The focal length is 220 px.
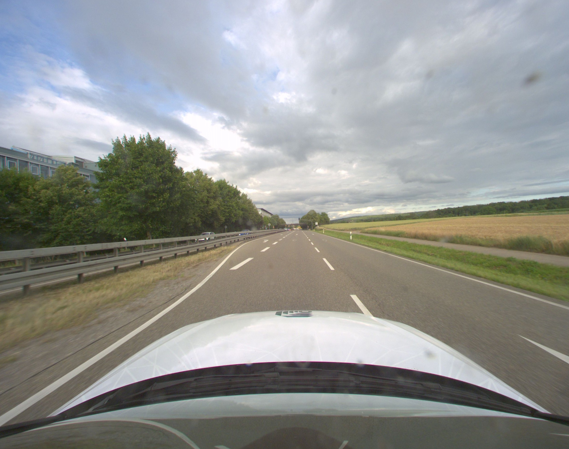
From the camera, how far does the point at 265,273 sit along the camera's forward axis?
24.2 feet

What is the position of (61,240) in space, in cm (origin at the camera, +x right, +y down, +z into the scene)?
(-2586, 188, 2662)

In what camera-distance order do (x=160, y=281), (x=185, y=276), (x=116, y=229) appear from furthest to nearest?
(x=116, y=229) > (x=185, y=276) > (x=160, y=281)

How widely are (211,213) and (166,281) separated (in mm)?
39638

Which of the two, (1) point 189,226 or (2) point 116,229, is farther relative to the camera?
(1) point 189,226

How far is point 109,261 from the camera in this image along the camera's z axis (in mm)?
7594

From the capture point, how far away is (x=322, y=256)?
36.8 feet

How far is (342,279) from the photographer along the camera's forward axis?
6.37 m

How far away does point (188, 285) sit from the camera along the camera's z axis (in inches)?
247

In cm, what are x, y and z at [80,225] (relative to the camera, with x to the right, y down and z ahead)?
(-2459, 15, 2763)

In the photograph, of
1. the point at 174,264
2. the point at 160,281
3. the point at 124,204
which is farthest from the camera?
the point at 124,204

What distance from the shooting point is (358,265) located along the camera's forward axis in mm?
8607

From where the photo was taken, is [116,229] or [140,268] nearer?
[140,268]

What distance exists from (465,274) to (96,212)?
1471 inches

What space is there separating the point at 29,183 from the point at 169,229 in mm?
16518

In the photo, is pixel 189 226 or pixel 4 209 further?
pixel 189 226

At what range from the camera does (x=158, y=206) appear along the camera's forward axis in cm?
2529

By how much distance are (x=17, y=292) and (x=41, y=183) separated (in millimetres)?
31069

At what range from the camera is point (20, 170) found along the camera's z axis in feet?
95.0

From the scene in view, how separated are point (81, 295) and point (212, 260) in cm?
612

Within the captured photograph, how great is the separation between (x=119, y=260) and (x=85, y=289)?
7.39ft

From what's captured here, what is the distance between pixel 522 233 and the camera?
1647cm

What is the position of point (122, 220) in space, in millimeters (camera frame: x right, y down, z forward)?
(-19096, -488, 26960)
